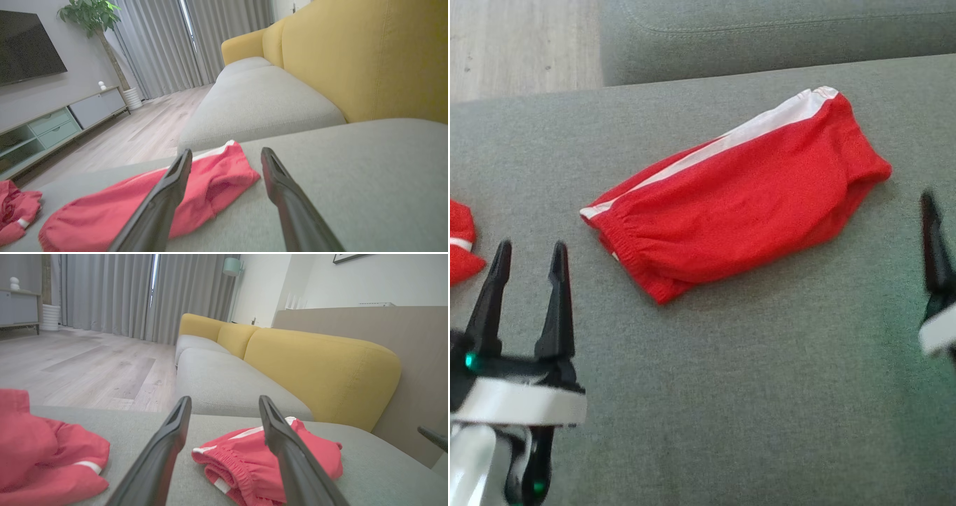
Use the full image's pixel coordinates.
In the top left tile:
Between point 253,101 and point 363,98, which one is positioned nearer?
point 363,98

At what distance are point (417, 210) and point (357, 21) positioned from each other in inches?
18.50

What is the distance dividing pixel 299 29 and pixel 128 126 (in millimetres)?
2194

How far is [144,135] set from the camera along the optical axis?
5.837 ft

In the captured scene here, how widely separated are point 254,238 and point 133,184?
0.668 ft

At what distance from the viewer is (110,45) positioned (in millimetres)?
3101

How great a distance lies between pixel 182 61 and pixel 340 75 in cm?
337.0

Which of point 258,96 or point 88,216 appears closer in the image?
point 88,216

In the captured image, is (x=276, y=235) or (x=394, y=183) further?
(x=394, y=183)

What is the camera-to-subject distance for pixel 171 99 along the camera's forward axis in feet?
10.183

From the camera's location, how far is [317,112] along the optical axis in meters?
0.521

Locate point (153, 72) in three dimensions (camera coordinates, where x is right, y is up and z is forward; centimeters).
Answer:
(-144.6, 139.0, 352.4)

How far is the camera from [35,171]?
5.639 ft

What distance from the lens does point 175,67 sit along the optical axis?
3454 mm

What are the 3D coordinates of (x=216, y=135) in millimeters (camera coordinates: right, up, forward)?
(-27, 16, 567)

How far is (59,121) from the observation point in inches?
70.71

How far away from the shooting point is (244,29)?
3.035 meters
